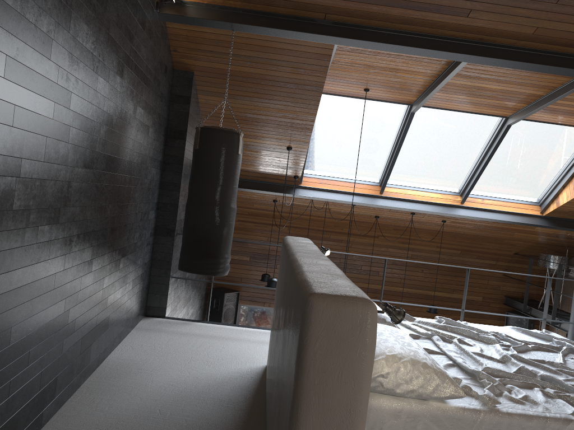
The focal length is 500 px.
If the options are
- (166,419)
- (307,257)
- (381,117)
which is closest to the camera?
(307,257)

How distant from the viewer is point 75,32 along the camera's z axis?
2523mm

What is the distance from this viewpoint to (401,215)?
853cm

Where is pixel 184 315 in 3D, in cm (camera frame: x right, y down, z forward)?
(-139, 138, 675)

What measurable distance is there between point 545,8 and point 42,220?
156 inches

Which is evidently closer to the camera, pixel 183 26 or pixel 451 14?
pixel 451 14

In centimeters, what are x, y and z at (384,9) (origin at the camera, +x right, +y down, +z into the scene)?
(82, -171, 415)

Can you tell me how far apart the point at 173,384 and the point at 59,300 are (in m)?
1.17

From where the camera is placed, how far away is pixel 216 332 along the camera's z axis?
4.99m

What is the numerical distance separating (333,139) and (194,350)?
4049mm

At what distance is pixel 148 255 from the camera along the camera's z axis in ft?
16.6

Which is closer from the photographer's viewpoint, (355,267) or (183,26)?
(183,26)

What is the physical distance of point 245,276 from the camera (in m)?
9.98

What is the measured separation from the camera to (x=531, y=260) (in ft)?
30.2

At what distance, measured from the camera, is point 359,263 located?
33.0 feet

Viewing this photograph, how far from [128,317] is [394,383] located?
307cm

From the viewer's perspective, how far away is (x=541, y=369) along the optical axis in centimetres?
278

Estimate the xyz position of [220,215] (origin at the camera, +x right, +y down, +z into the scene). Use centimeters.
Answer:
(-56, 1, 422)

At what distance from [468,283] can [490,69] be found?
594cm

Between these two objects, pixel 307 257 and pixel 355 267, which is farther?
pixel 355 267

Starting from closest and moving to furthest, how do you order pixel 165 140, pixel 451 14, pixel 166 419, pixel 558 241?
pixel 166 419, pixel 451 14, pixel 165 140, pixel 558 241

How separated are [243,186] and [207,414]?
490 cm

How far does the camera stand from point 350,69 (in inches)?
224
